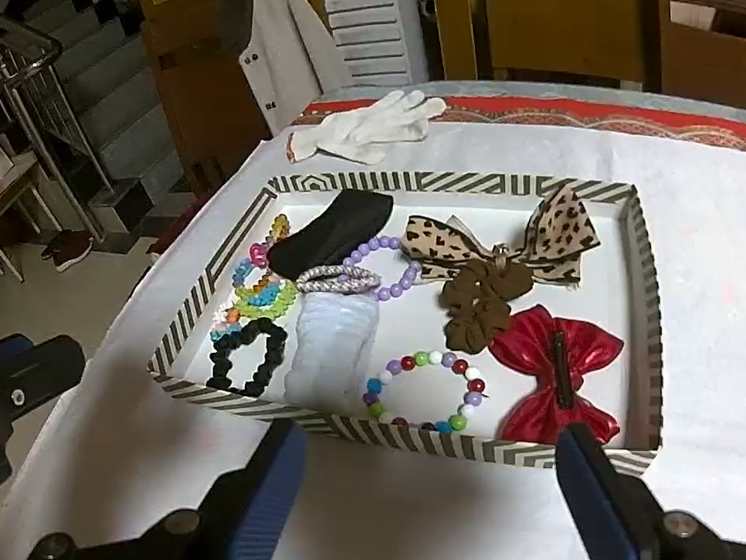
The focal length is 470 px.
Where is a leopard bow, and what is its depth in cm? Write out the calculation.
Position in the image: (561, 232)
Edge pixels: (421, 264), (595, 229)
Span in the image = √((595 − 421)² + (264 − 229)²) = 177 px
Actual span ≈ 12.9 cm
Distance from the camera = focal length × actual span ÷ span in the image = 470 × 12.9 ÷ 177 = 34.3 cm
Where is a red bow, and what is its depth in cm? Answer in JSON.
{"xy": [556, 351], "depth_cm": 27.6}
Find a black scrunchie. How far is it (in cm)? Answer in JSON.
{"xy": [260, 326], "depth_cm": 33.3}
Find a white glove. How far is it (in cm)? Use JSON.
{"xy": [359, 134], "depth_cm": 51.3}
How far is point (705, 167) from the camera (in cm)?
41.1
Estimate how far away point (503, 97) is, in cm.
55.2
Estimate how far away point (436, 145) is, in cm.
48.7
